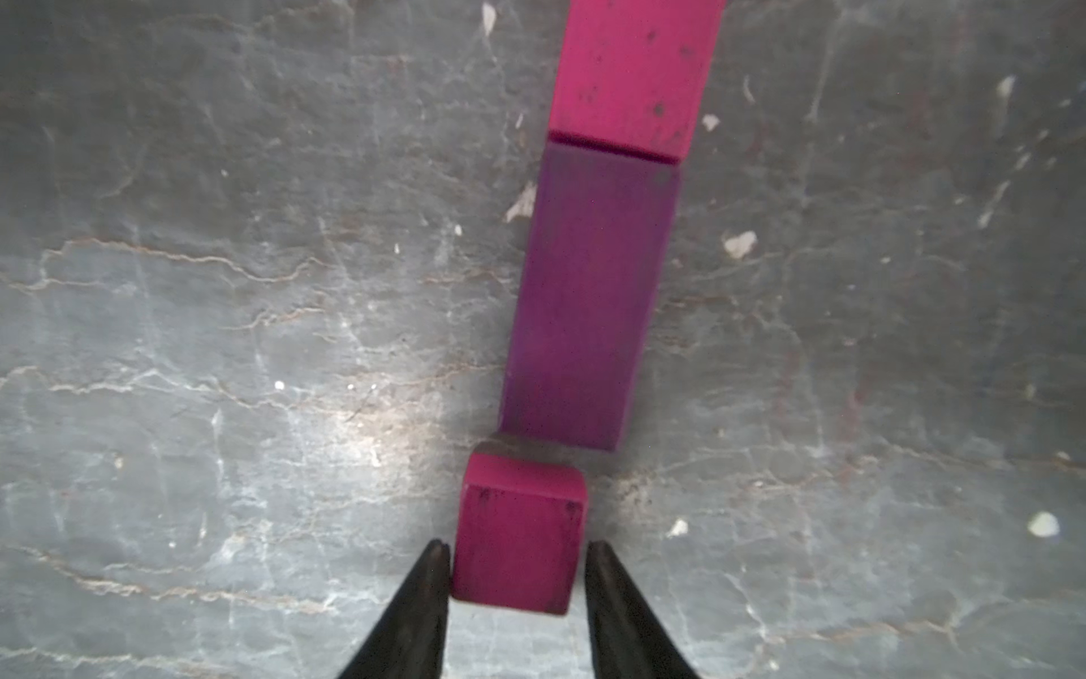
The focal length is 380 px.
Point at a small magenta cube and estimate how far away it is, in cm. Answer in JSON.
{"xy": [518, 542], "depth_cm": 8.8}
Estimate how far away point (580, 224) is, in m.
0.08
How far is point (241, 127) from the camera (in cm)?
9.1
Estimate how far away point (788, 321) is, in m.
0.10
